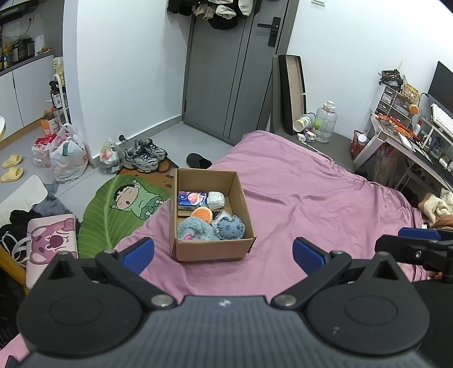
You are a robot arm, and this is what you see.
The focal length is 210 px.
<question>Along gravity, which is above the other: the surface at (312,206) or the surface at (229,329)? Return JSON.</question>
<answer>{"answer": "surface at (229,329)"}</answer>
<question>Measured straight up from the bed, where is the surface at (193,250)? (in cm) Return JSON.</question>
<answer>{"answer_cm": 6.8}</answer>
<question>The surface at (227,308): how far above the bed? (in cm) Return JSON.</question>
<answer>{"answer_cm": 36.6}</answer>
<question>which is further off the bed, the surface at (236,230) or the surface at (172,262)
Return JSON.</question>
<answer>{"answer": "surface at (236,230)"}</answer>
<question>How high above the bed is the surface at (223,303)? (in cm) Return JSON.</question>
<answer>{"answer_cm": 36.4}</answer>
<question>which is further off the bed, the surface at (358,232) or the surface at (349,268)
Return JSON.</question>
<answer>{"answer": "surface at (349,268)"}</answer>
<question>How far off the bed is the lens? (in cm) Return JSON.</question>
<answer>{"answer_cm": 43.0}</answer>
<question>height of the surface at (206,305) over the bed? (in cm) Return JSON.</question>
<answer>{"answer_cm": 36.4}</answer>
